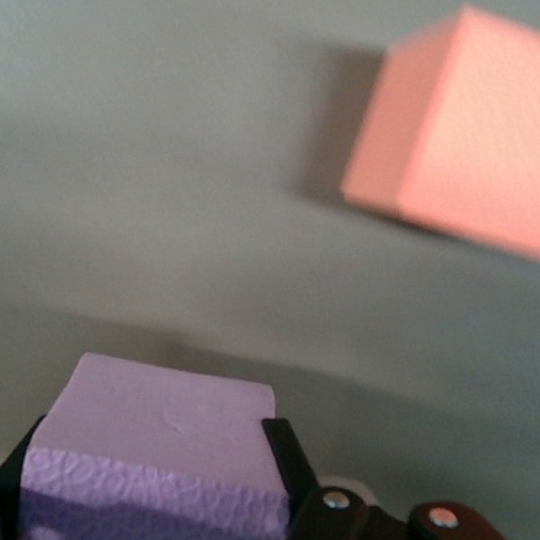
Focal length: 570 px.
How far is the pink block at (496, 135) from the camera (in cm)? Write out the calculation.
Real span ≈ 6.0 cm
Edges: (462, 236), (534, 29)
Span in pixels = √((534 - 462)² + (236 - 29)²) = 219 px
Depth = focal length · real span / span in pixels = 570 · 6.0 / 219 = 15.6 cm
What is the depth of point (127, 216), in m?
0.224
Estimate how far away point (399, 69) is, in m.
0.200
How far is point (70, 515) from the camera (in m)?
0.112
